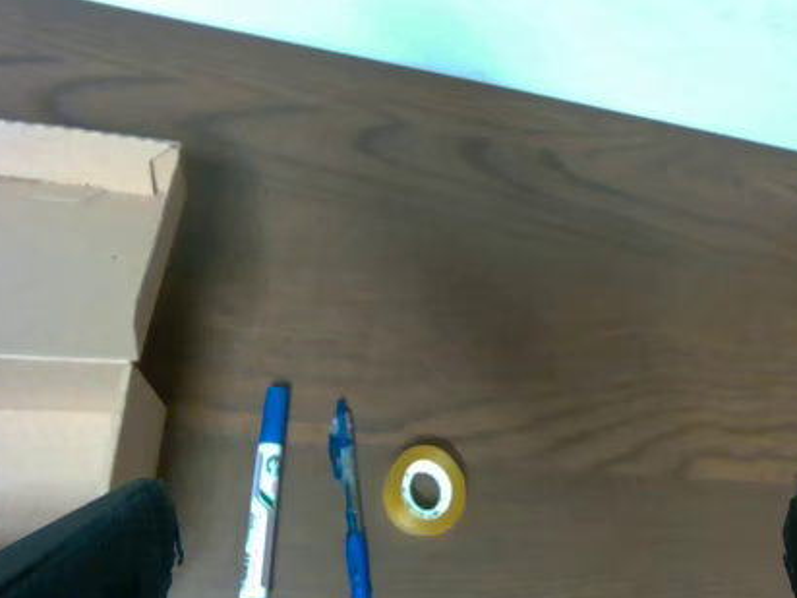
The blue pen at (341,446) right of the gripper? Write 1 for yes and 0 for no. 0
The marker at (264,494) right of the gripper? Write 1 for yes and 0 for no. 0
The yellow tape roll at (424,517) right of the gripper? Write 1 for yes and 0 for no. 0
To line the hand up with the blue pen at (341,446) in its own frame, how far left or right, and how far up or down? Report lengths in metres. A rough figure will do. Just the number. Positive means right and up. (-0.09, -0.20)
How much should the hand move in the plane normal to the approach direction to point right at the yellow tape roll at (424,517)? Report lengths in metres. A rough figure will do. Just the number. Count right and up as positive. (-0.04, -0.23)
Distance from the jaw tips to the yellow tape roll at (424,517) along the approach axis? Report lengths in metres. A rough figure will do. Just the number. 0.24
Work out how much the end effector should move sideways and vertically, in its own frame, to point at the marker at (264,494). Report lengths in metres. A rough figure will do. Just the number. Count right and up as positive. (-0.14, -0.20)
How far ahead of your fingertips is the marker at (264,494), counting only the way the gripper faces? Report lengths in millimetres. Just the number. 235
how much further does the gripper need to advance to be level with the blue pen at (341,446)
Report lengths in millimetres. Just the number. 275
